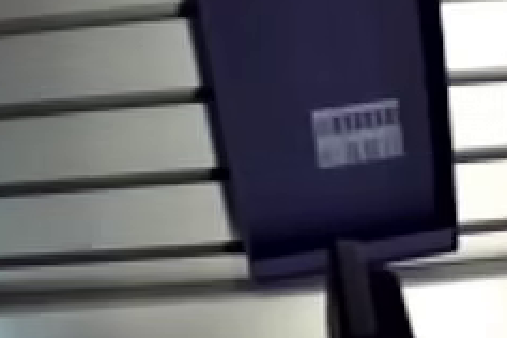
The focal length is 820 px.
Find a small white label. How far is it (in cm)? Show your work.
Pixel: (358, 131)
Edge pixels: (316, 140), (401, 128)
Size in the image = sqrt((401 - 316)^2 + (140 - 128)^2) = 86 px
Physical size ≈ 5.0 cm
Distance = focal length * physical size / size in the image = 820 * 5.0 / 86 = 47.7 cm
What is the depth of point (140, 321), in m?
0.511
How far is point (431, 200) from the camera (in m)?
0.492
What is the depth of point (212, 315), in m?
0.514
